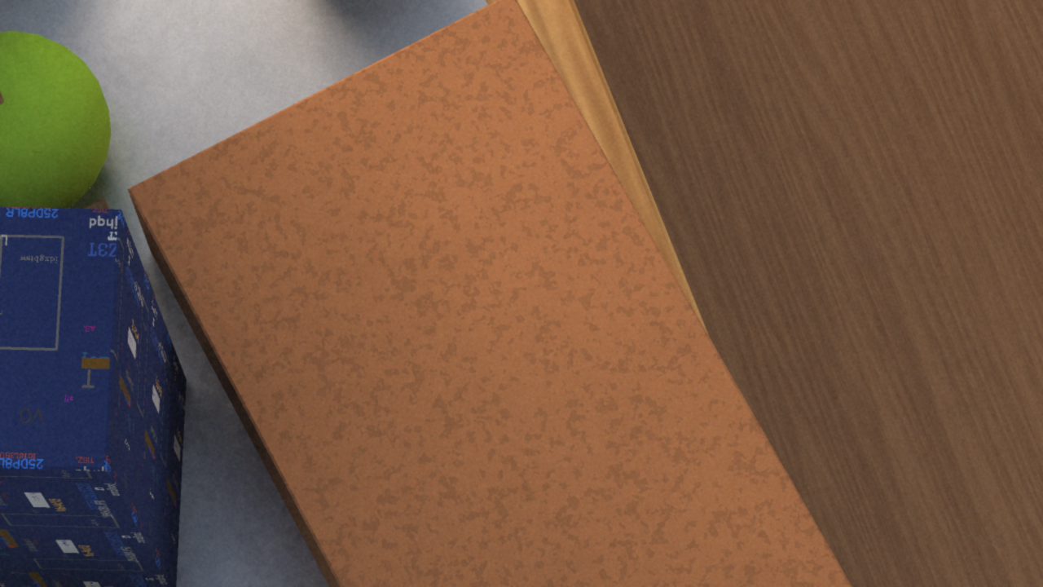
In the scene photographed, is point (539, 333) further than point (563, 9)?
No

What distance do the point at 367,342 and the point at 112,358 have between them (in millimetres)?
148

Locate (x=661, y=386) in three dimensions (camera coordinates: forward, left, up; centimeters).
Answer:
(109.9, -4.3, -2.9)

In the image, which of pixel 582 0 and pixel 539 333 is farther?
pixel 582 0

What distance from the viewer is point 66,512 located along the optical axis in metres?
1.02

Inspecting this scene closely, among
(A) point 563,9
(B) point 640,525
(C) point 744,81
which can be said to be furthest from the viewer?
(C) point 744,81

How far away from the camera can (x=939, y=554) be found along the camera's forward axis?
205.2cm

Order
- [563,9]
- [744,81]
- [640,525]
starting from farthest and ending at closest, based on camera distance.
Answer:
[744,81] > [563,9] > [640,525]

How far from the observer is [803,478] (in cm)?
206.4

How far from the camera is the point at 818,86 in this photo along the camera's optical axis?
2125mm

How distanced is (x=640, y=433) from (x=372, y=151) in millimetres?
123

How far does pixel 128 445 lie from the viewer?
1011 millimetres

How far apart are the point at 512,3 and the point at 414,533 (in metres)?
0.17

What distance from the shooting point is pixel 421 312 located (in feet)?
3.62

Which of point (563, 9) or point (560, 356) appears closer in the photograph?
point (560, 356)

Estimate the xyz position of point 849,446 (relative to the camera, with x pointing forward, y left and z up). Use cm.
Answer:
(206.9, -19.1, -8.9)

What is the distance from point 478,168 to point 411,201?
0.02m

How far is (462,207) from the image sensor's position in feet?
3.65

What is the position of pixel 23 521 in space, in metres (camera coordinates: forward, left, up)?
(1.033, 0.145, -0.066)

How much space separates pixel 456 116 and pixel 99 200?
0.13 m

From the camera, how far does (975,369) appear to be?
2080mm

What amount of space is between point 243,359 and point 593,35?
1054 millimetres

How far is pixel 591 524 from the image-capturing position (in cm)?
108.8
